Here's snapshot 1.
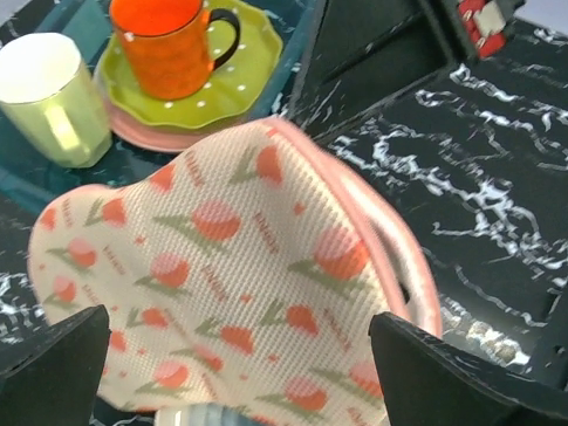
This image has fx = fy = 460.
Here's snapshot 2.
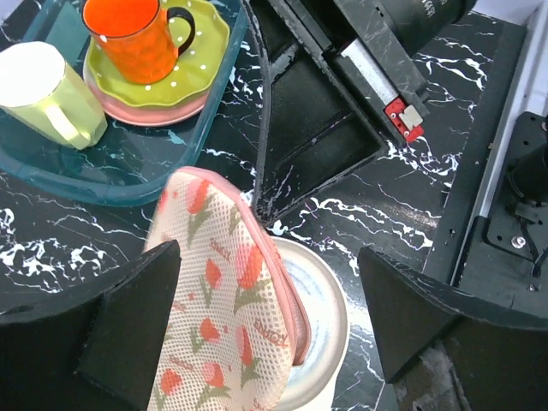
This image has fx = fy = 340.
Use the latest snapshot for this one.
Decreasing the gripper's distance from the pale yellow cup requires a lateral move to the left.
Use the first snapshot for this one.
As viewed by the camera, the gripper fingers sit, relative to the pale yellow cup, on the right.
